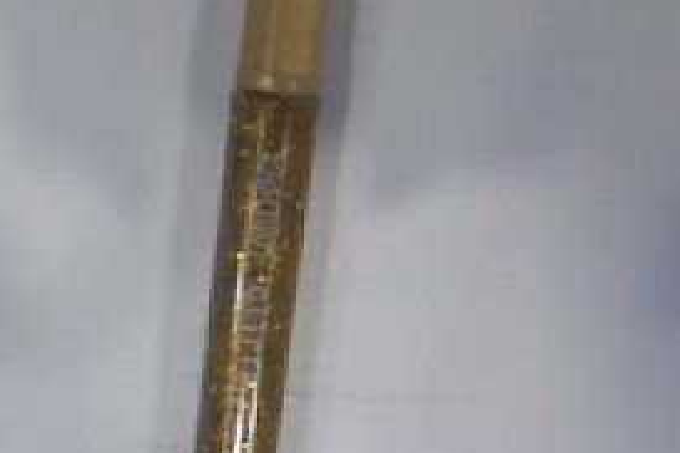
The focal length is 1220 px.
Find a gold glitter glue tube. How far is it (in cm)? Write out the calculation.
Pixel: (270, 123)
Edge pixels: (218, 250), (300, 259)
Span in pixels = sqrt((300 - 218)**2 + (259 - 250)**2) = 82 px
True span ~ 1.3 cm
Depth = focal length * true span / span in pixels = 1220 * 1.3 / 82 = 19.3 cm
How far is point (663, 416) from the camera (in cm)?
20.8
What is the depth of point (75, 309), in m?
0.21
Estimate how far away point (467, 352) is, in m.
0.21
